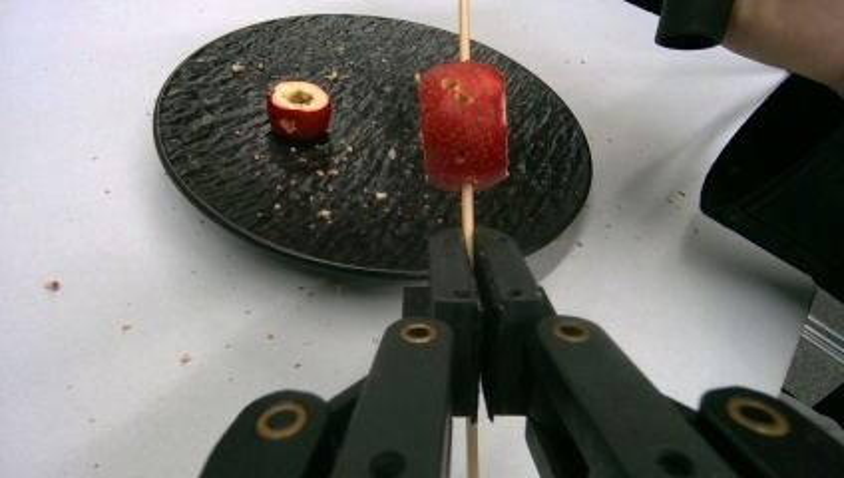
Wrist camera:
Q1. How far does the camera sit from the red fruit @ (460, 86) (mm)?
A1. 90 mm

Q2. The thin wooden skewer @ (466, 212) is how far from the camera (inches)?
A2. 3.9 in

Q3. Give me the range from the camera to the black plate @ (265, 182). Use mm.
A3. 179 mm

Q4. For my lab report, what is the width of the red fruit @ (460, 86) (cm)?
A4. 1.9 cm

